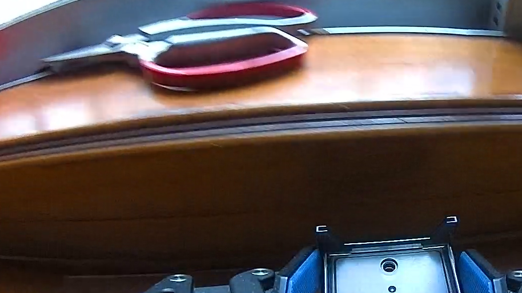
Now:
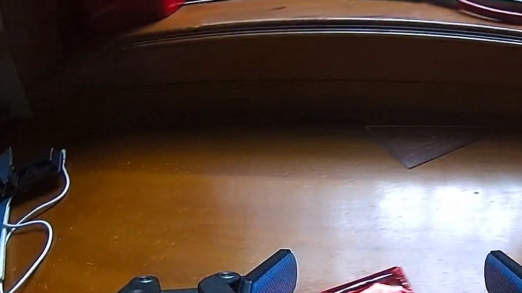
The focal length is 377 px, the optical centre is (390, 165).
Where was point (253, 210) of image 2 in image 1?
out of view
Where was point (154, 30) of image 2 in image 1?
out of view
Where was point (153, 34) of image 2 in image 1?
out of view
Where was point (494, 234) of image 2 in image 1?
out of view
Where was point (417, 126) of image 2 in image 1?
[122, 279]
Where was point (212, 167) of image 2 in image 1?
out of view
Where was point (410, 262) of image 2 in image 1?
out of view
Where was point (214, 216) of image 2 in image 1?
out of view
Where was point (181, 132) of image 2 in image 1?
out of view
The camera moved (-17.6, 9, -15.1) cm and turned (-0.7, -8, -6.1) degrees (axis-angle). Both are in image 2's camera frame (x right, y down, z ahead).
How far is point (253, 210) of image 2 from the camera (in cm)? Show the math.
Same point in image 1: out of view, so can't triangulate
Depth by eye: about 27.1 cm
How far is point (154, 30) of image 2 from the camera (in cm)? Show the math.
Same point in image 1: out of view, so can't triangulate
Depth by eye: about 31.6 cm
